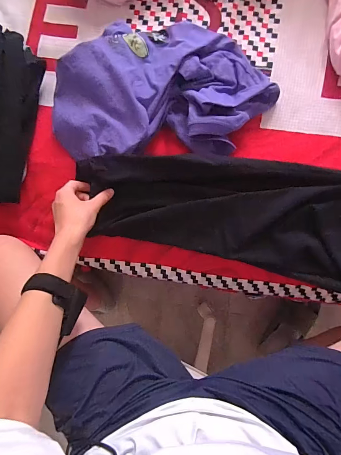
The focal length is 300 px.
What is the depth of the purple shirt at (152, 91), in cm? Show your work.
Endpoints: (54, 94), (279, 87)
Physical span: about 41.7 cm
Span in pixels = sqrt((279 - 54)^2 + (94 - 87)^2) = 225 px
Depth = focal length * physical span / span in pixels = 300 * 41.7 / 225 = 55.6 cm
